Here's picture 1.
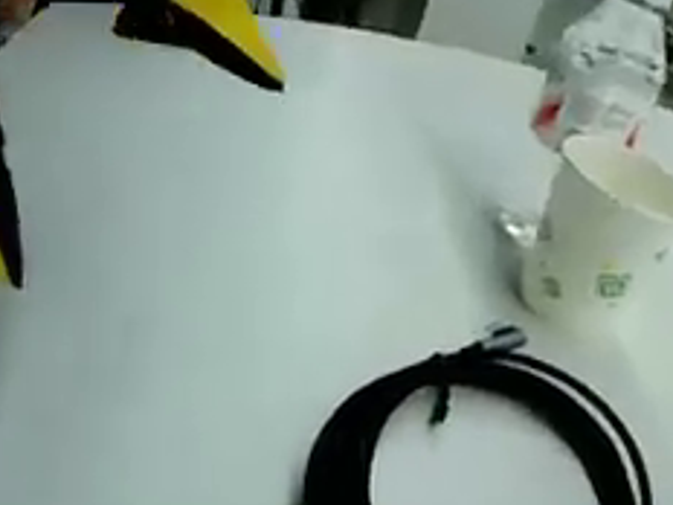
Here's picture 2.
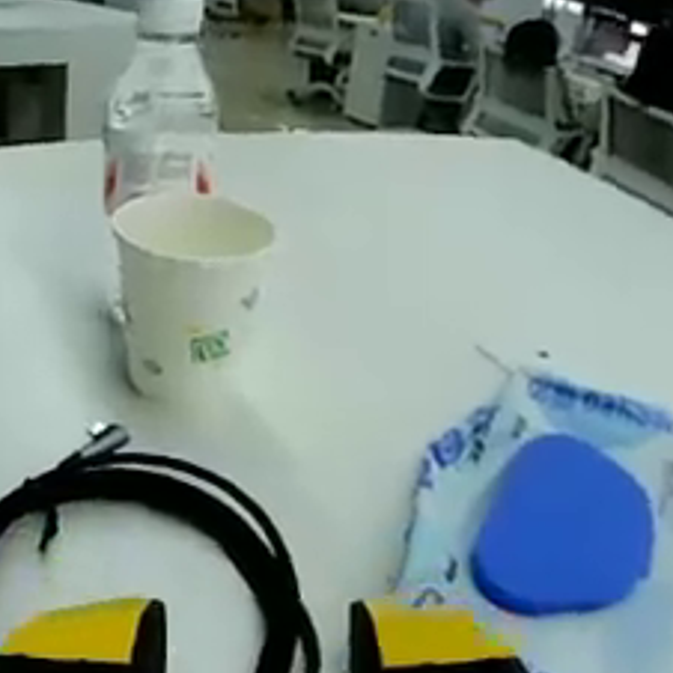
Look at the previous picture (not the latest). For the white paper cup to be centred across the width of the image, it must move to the left.
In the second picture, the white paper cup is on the left.
